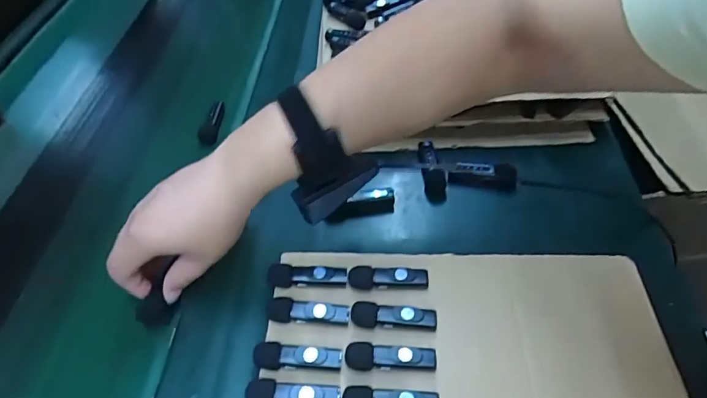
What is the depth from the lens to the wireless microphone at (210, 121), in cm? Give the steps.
Edge pixels: (217, 101), (205, 145)
Real span parallel to the image plane ~ 5.4 cm
Apparent span = sqrt((217 - 205)**2 + (145 - 101)**2) = 46 px
Focal length ~ 460 px
Depth = focal length * real span / apparent span = 460 * 5.4 / 46 = 54.0 cm
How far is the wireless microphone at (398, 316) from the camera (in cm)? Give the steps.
Edge pixels: (350, 314), (436, 317)
Real span parallel to the image plane ~ 6.6 cm
Apparent span = sqrt((436 - 350)**2 + (317 - 314)**2) = 86 px
Depth = focal length * real span / apparent span = 460 * 6.6 / 86 = 35.3 cm
